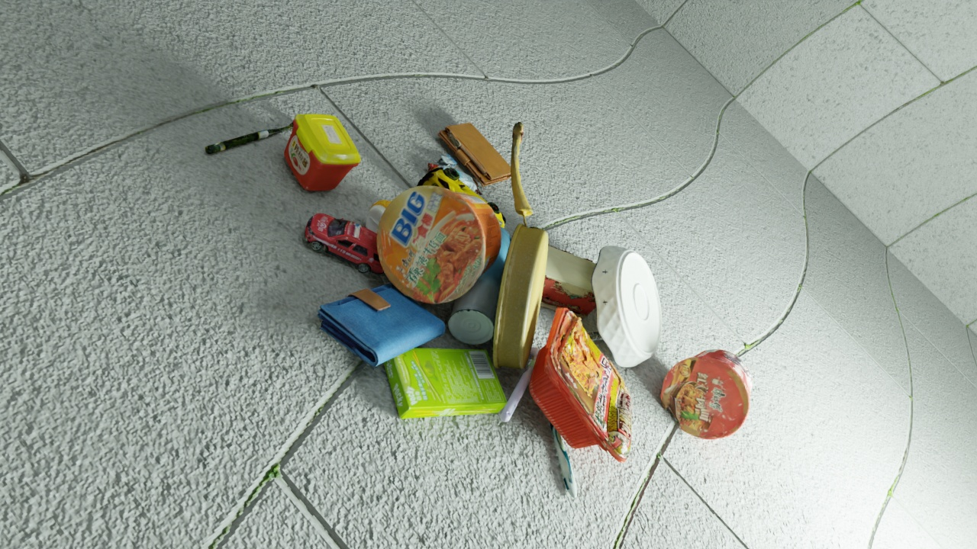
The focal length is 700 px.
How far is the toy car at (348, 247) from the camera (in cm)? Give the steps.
Edges: (303, 234), (383, 270)
Real size across the line of sight ≈ 11.6 cm
Apparent size = sqrt((383 - 303)^2 + (270 - 234)^2) = 88 px
Depth = focal length * real size / apparent size = 700 * 11.6 / 88 = 92.3 cm
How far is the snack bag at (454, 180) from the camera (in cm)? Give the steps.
Edges: (420, 181), (480, 193)
Real size across the line of sight ≈ 10.3 cm
Apparent size = sqrt((480 - 420)^2 + (193 - 181)^2) = 61 px
Depth = focal length * real size / apparent size = 700 * 10.3 / 61 = 118.2 cm
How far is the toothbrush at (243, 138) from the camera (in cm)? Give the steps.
Edges: (205, 151), (291, 127)
Real size across the line of sight ≈ 12.6 cm
Apparent size = sqrt((291 - 205)^2 + (151 - 127)^2) = 89 px
Depth = focal length * real size / apparent size = 700 * 12.6 / 89 = 99.1 cm
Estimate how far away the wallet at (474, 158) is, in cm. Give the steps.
Edges: (449, 125), (500, 181)
Real size across the line of sight ≈ 13.9 cm
Apparent size = sqrt((500 - 449)^2 + (181 - 125)^2) = 76 px
Depth = focal length * real size / apparent size = 700 * 13.9 / 76 = 128.0 cm
